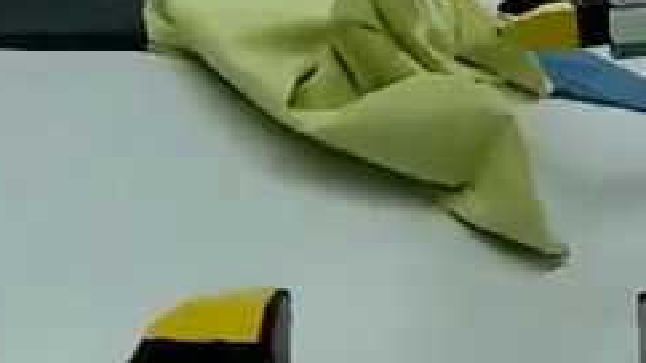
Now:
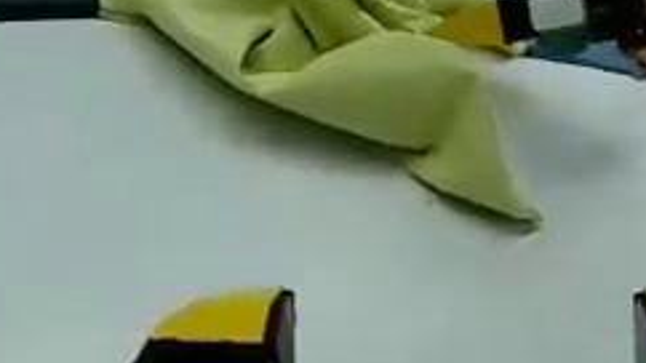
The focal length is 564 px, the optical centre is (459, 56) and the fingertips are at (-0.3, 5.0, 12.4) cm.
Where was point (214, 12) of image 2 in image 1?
[263, 49]
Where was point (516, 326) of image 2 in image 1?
[546, 353]
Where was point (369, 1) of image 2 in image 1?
[408, 42]
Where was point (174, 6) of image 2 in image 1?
[223, 43]
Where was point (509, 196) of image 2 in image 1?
[541, 232]
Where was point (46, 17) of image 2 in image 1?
[92, 48]
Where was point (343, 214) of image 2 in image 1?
[384, 247]
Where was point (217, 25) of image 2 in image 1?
[265, 62]
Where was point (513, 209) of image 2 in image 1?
[544, 244]
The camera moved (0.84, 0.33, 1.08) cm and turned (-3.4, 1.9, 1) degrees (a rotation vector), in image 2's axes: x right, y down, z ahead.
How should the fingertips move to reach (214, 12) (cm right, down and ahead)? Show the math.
Match in image 1: (263, 49)
Lens distortion: too large to triangulate
Depth by eye: about 24.1 cm
Right of the camera: about -11.2 cm
Down from the camera: about -2.0 cm
Offset = (right, down, depth) - fingertips = (-11.2, -2.0, 24.1) - (-0.3, 5.0, 12.4) = (-10.9, -7.0, 11.7) cm
If I closed now, would that point be between the fingertips? no
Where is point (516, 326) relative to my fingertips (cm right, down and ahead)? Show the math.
Match in image 1: (546, 353)
Lens distortion: too large to triangulate
Depth by eye: about 19.3 cm
Right of the camera: about 2.1 cm
Down from the camera: about 10.1 cm
Offset = (right, down, depth) - fingertips = (2.1, 10.1, 19.3) - (-0.3, 5.0, 12.4) = (2.4, 5.1, 6.9) cm
If I closed now, would that point be between the fingertips? no
